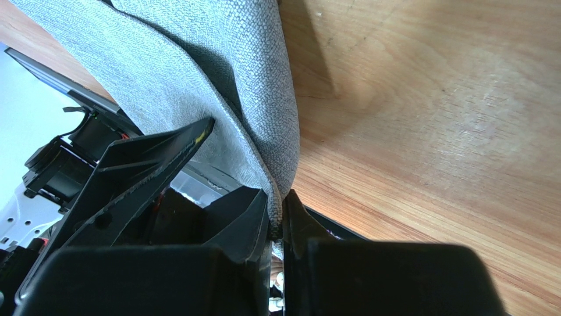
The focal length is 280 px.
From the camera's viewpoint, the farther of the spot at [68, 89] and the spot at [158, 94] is the spot at [68, 89].
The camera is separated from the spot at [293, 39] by 0.101 m.
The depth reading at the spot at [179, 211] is 0.232 m.
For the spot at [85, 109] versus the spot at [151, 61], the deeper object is the spot at [85, 109].
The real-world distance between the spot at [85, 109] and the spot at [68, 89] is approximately 0.073 m.
